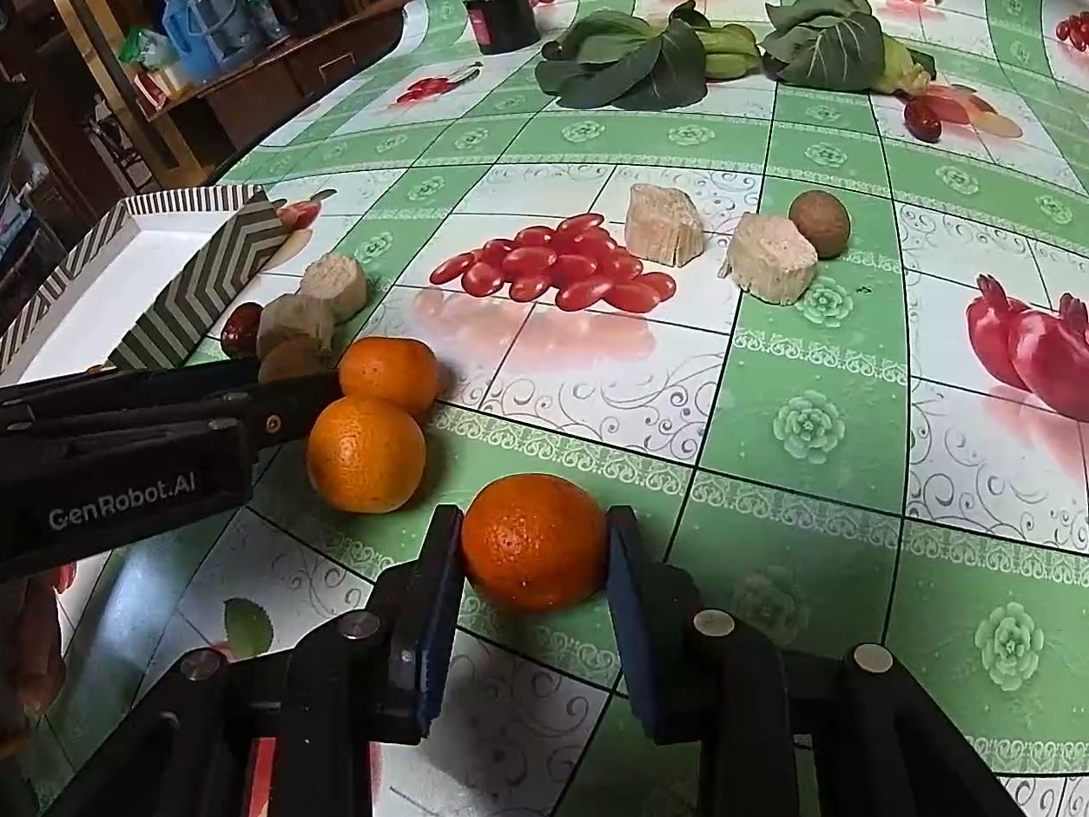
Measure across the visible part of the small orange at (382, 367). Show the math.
True span ≈ 3.1 cm
Edges: (342, 355), (438, 385)
Span in pixels = √((438 − 342)² + (385 − 355)²) = 101 px
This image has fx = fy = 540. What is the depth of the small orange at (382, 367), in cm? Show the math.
Distance = focal length × true span / span in pixels = 540 × 3.1 / 101 = 16.6 cm
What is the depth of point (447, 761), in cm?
10.2
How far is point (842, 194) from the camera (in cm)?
18.4
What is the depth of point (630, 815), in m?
0.086
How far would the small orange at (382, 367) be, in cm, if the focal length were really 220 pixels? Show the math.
Distance = focal length × true span / span in pixels = 220 × 3.1 / 101 = 6.8 cm
